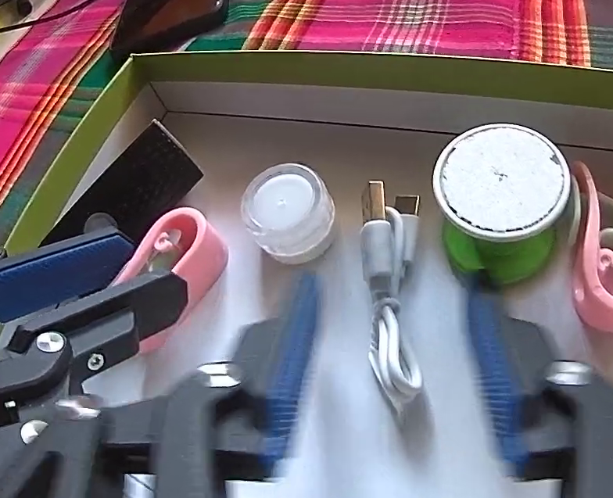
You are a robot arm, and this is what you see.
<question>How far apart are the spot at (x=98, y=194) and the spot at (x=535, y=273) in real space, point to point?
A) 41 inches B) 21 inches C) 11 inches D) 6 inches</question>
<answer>D</answer>
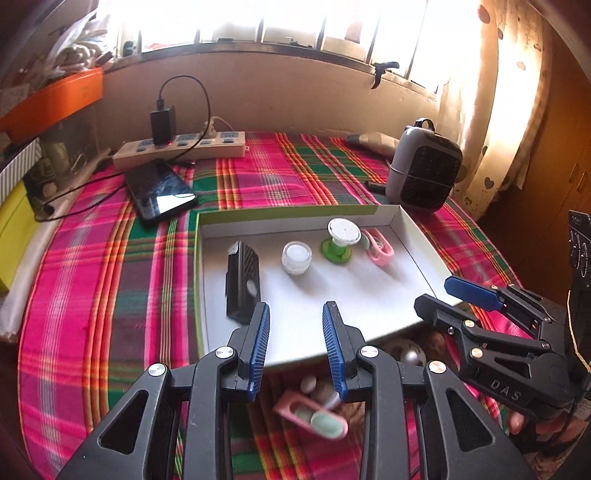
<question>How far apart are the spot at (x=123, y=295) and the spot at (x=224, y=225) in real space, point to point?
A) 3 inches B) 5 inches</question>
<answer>B</answer>
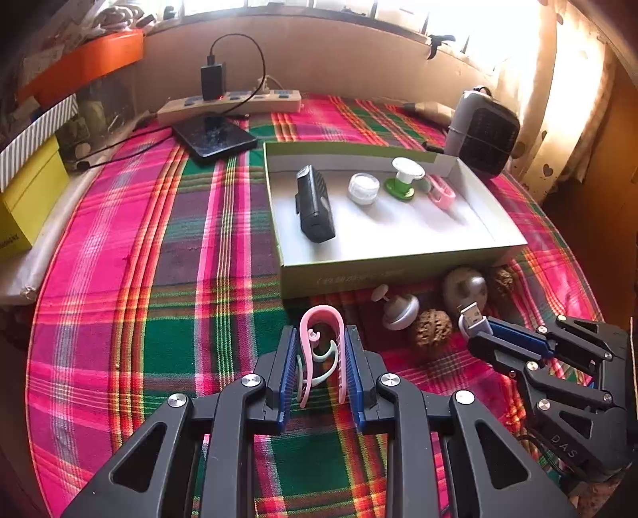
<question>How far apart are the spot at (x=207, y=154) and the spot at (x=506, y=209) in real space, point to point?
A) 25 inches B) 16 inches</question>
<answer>B</answer>
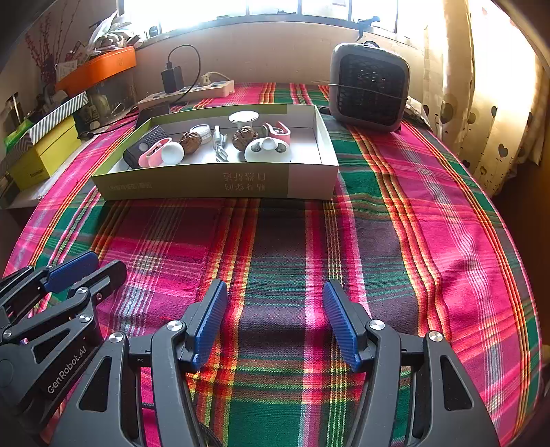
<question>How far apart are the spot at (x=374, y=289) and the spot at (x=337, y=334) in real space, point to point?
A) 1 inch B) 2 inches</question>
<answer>B</answer>
